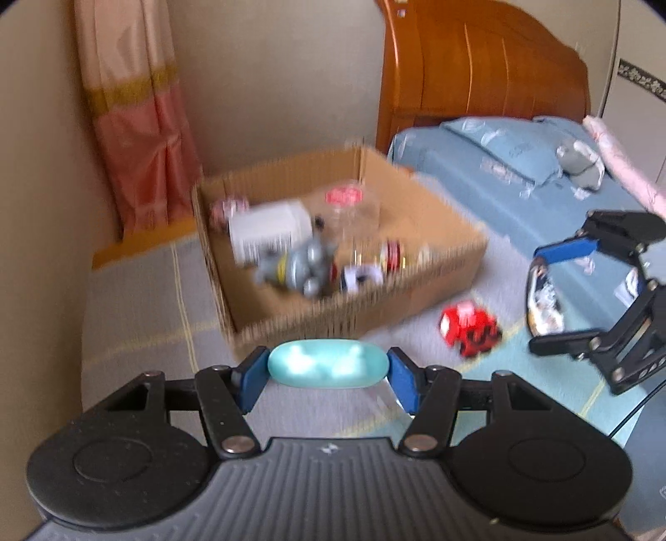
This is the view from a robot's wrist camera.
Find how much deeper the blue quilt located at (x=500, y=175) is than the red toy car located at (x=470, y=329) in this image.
53.3 cm
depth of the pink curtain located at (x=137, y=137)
54.7 cm
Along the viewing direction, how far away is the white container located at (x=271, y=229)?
30.3 cm
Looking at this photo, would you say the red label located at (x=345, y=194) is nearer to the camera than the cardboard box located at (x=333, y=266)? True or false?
false
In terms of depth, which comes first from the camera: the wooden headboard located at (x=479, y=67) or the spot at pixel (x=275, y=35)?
the spot at pixel (x=275, y=35)
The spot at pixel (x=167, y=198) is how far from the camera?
66.5 cm
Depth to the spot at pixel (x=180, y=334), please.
28.0 cm
